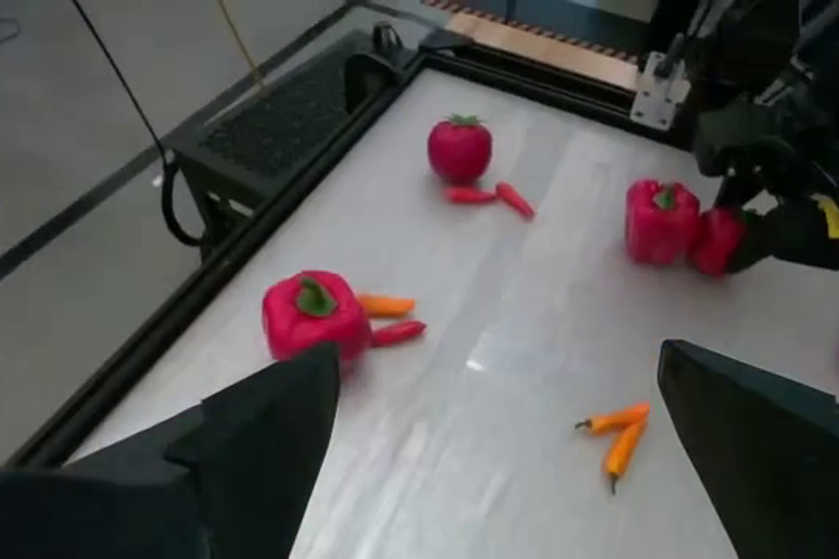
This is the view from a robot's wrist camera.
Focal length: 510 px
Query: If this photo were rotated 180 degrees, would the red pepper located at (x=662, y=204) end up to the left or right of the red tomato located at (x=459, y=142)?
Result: left
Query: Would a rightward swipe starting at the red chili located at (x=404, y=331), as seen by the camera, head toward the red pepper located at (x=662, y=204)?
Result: yes
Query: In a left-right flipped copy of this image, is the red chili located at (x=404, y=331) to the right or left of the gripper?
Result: right
